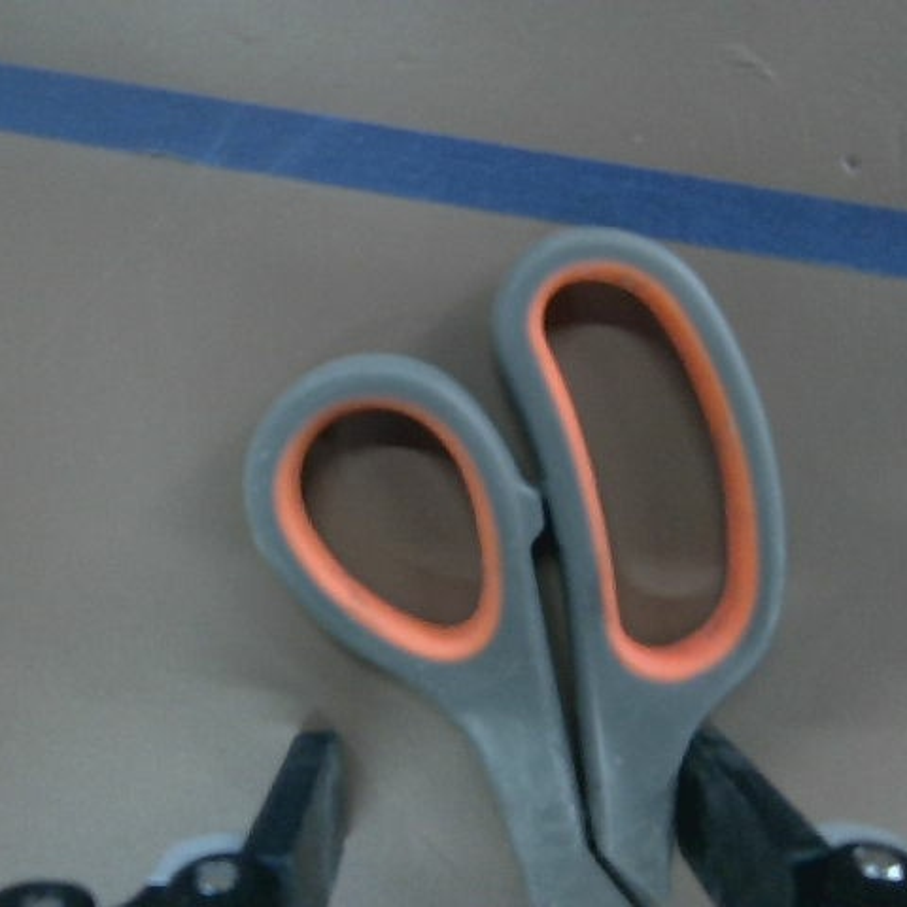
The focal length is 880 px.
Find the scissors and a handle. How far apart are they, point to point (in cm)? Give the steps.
Scissors: at (592, 832), depth ~ 14.5 cm
Handle: at (647, 694), depth ~ 13.8 cm
Difference in the image plane ~ 2.6 cm
Depth difference = 14.5 - 13.8 = 0.7 cm
Distance = sqrt(difference in the image plane**2 + depth difference**2) = sqrt(2.6**2 + 0.7**2) = 2.7 cm
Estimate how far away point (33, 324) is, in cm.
13.9
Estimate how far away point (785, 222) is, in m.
0.134
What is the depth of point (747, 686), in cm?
14.4
